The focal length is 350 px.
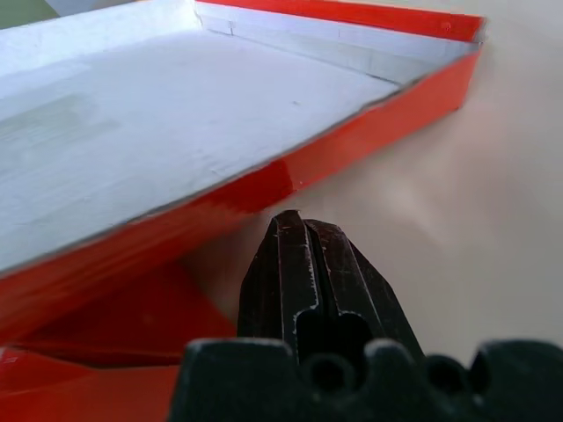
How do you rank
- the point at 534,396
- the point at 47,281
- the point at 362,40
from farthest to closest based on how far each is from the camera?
the point at 362,40, the point at 47,281, the point at 534,396

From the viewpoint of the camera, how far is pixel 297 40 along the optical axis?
0.568 ft

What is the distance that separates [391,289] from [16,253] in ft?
0.410

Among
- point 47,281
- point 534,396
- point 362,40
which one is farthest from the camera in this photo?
point 362,40

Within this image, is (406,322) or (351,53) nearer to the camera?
(406,322)

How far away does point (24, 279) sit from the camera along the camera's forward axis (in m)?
0.083

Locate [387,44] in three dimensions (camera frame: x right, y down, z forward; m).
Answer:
(0.042, -0.064, 0.135)

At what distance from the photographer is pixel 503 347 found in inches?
2.19

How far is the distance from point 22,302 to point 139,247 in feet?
0.103

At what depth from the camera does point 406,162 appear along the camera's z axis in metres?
0.120

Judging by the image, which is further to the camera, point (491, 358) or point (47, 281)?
point (47, 281)

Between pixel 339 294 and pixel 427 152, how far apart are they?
3.02 inches

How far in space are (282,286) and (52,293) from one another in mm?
64

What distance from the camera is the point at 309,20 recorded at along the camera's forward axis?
0.528ft

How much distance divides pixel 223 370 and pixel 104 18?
0.271 m

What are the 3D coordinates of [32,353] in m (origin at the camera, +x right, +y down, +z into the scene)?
(-0.069, 0.041, 0.096)

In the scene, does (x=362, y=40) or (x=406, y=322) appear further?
(x=362, y=40)

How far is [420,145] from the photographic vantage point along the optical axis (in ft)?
0.400

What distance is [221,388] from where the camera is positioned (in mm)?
50

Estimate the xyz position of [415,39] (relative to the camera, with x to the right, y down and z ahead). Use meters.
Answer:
(0.050, -0.062, 0.127)

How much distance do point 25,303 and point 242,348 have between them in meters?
0.065

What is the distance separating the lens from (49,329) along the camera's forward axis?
0.095 metres

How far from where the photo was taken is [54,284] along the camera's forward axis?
87mm
